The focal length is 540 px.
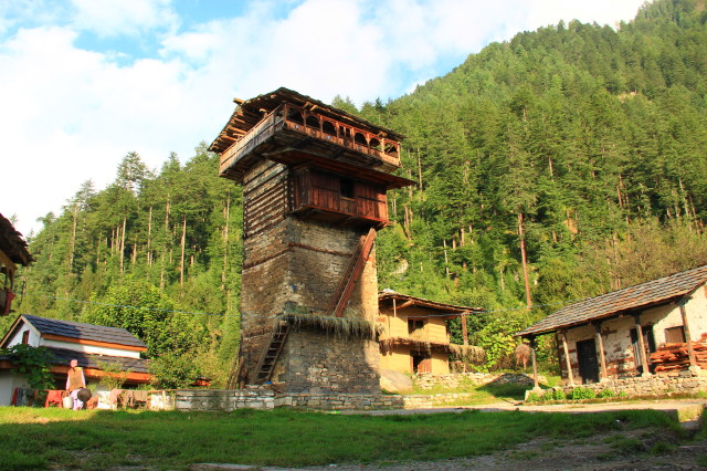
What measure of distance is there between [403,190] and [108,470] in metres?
47.8

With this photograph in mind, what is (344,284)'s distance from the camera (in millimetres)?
21219

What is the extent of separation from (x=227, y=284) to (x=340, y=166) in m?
31.8

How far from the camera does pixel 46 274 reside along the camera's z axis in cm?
5897

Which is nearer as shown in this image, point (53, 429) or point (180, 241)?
point (53, 429)

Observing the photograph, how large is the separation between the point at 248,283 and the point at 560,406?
12.7 m

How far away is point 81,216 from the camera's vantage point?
6519 centimetres

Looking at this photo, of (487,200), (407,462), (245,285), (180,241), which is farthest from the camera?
(180,241)

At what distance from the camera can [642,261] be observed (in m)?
33.0

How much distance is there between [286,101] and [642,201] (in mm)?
39973

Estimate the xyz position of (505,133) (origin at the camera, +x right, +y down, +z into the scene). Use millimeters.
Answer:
(14412, -9696, 51312)

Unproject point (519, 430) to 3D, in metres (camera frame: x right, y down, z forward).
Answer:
(3.30, 3.88, 10.75)

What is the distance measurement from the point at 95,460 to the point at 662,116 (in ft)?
231

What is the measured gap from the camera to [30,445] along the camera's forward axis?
8016 millimetres

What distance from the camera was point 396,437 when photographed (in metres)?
10.6

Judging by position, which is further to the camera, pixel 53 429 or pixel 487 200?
pixel 487 200

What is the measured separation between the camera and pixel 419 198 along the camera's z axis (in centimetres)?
5353

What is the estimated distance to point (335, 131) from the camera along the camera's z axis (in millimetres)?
23516

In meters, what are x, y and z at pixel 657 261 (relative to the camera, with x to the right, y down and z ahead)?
(18.22, 1.55, 32.38)

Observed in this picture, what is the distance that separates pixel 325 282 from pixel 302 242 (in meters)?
1.79

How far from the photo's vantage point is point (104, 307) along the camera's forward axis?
115ft

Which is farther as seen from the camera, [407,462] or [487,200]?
[487,200]

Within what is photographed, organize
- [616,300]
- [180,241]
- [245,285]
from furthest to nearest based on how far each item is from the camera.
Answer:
[180,241] > [245,285] > [616,300]
